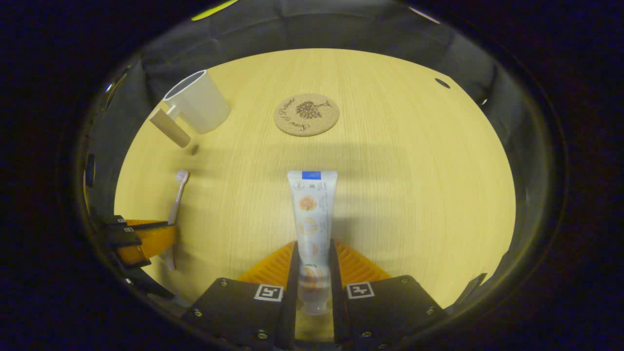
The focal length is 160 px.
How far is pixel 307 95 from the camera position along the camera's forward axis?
232mm

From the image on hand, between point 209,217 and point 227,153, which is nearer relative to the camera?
point 209,217

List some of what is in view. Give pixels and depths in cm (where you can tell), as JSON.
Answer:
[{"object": "toothbrush", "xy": [176, 204]}, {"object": "round cork coaster", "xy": [306, 114], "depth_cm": 21.6}, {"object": "cup", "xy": [197, 103], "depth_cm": 15.3}, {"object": "white toothpaste tube", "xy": [310, 214], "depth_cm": 10.5}]

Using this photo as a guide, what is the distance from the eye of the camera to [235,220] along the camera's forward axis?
16.9cm

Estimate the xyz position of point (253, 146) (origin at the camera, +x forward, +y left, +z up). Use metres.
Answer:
(0.204, 0.083, 0.052)

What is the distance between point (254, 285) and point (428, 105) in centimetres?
38.5

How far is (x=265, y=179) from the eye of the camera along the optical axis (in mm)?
186

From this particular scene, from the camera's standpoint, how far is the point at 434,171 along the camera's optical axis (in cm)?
17.2

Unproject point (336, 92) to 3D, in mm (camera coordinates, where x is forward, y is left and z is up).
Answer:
(232, -40, 171)

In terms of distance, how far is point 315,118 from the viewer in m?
0.213

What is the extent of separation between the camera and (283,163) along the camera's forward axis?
0.192 meters

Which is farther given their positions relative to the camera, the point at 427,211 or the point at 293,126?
the point at 293,126

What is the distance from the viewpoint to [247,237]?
0.532 ft

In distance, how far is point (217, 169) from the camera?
0.195 metres

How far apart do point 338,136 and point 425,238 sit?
0.628 feet

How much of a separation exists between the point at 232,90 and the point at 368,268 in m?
0.403

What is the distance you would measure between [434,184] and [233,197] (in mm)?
268

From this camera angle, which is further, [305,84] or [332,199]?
[305,84]
